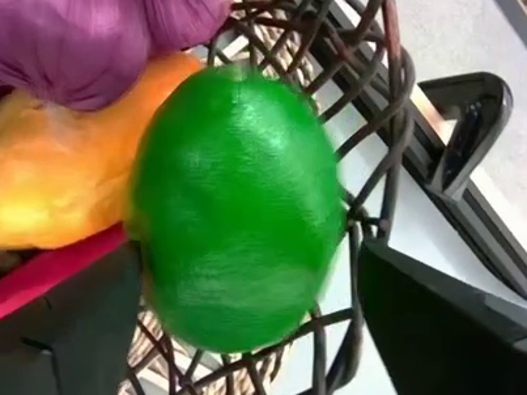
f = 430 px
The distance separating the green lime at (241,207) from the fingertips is 1.6 cm.
